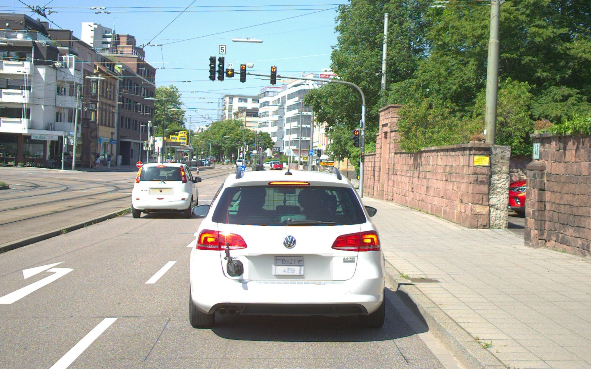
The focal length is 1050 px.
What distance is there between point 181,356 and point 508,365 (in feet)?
8.42

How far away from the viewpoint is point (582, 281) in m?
13.2

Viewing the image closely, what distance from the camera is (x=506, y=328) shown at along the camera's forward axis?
9265 mm

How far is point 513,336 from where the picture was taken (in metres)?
8.65

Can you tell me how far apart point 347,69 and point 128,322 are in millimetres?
49267

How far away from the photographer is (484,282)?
42.2 feet

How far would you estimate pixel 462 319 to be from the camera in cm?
973

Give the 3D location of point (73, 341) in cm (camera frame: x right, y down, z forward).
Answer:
(-186, 135, 892)

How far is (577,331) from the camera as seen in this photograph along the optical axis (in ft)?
29.7

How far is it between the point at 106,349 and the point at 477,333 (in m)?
3.06

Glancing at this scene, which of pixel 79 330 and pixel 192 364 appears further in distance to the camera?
pixel 79 330

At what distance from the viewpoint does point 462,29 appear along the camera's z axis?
47482 millimetres

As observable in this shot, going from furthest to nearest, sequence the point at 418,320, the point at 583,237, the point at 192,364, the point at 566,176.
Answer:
the point at 566,176 → the point at 583,237 → the point at 418,320 → the point at 192,364

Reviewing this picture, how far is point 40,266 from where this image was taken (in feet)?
50.3

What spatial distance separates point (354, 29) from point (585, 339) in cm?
5411

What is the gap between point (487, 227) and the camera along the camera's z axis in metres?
24.7

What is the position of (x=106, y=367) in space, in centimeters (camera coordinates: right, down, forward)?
(-139, 138, 786)

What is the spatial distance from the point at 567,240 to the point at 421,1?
137 ft

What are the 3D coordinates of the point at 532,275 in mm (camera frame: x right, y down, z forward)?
(3105, 1222, 13702)

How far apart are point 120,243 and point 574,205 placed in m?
8.18

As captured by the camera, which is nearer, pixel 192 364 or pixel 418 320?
pixel 192 364

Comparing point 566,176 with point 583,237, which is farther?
point 566,176

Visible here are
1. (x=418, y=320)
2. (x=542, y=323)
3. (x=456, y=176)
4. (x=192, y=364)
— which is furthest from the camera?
(x=456, y=176)
